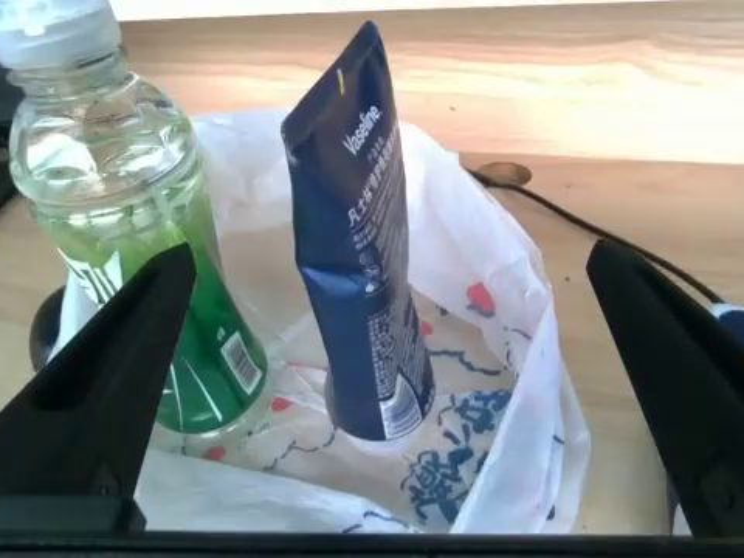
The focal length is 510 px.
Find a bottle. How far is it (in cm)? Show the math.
Position in the image: (103, 148)
Endpoints: (46, 233), (201, 184)
Size in the image = √((201 − 46)² + (233 − 184)²) = 163 px
True size ≈ 6.1 cm
Distance from the camera = focal length × true size ÷ size in the image = 510 × 6.1 ÷ 163 = 19.1 cm
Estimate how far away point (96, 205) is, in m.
0.185
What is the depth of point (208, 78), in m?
0.544
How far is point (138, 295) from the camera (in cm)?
9.8
